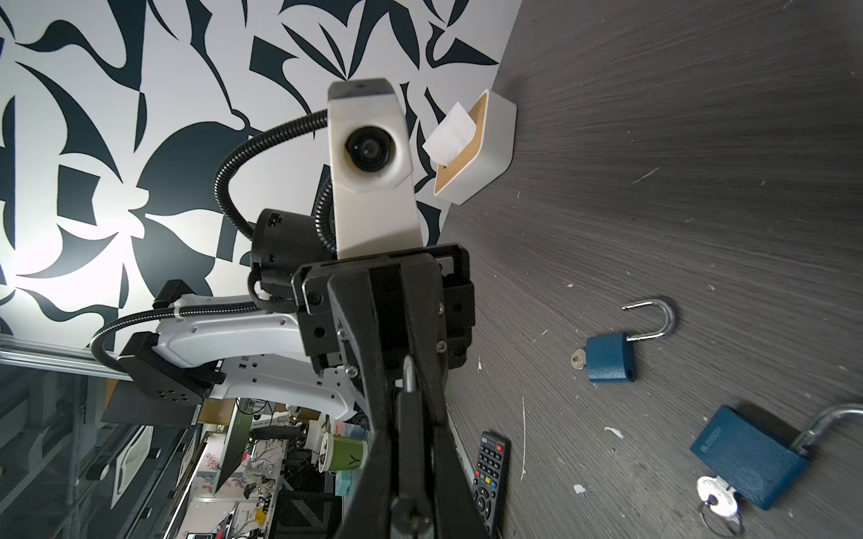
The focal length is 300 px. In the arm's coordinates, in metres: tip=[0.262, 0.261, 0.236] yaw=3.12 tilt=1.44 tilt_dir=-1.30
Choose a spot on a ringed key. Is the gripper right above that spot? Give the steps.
Ringed key: pixel (717, 495)
Where the gripper would land: (779, 502)
Error right in the image ≈ -0.028 m
Error up in the image ≈ 0.007 m
Image right, in the arm's axes = (cos(yaw), sin(yaw)) = (cos(3.12), sin(3.12)) = (-1.000, 0.022)
Image up, in the arm's axes = (-sin(yaw), cos(yaw)) = (-0.022, -1.000)
Move = error right × image right + error up × image up = -0.028 × (-1.000, 0.022) + 0.007 × (-0.022, -1.000) = (0.028, -0.008) m
Goal = tip + move = (0.262, 0.261) + (0.028, -0.008) = (0.290, 0.253) m
Distance to move = √(0.028² + (-0.008)²) = 0.029 m
Lined up (within 0.02 m)? 0.029 ≥ 0.02, so no
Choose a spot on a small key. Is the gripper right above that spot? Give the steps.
Small key: pixel (578, 360)
Where the gripper would land: (779, 502)
Error right in the image ≈ -0.077 m
Error up in the image ≈ 0.116 m
Image right, in the arm's axes = (cos(yaw), sin(yaw)) = (cos(3.12), sin(3.12)) = (-1.000, 0.022)
Image up, in the arm's axes = (-sin(yaw), cos(yaw)) = (-0.022, -1.000)
Move = error right × image right + error up × image up = -0.077 × (-1.000, 0.022) + 0.116 × (-0.022, -1.000) = (0.074, -0.118) m
Goal = tip + move = (0.262, 0.261) + (0.074, -0.118) = (0.336, 0.143) m
Distance to move = √(0.074² + (-0.118)²) = 0.139 m
Lined up (within 0.02 m)? 0.139 ≥ 0.02, so no
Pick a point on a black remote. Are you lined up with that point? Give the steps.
Black remote: pixel (490, 470)
Where the gripper would land: (779, 502)
Error right in the image ≈ -0.233 m
Error up in the image ≈ 0.064 m
Image right, in the arm's axes = (cos(yaw), sin(yaw)) = (cos(3.12), sin(3.12)) = (-1.000, 0.022)
Image up, in the arm's axes = (-sin(yaw), cos(yaw)) = (-0.022, -1.000)
Move = error right × image right + error up × image up = -0.233 × (-1.000, 0.022) + 0.064 × (-0.022, -1.000) = (0.232, -0.069) m
Goal = tip + move = (0.262, 0.261) + (0.232, -0.069) = (0.494, 0.192) m
Distance to move = √(0.232² + (-0.069)²) = 0.242 m
Lined up (within 0.02 m)? 0.242 ≥ 0.02, so no
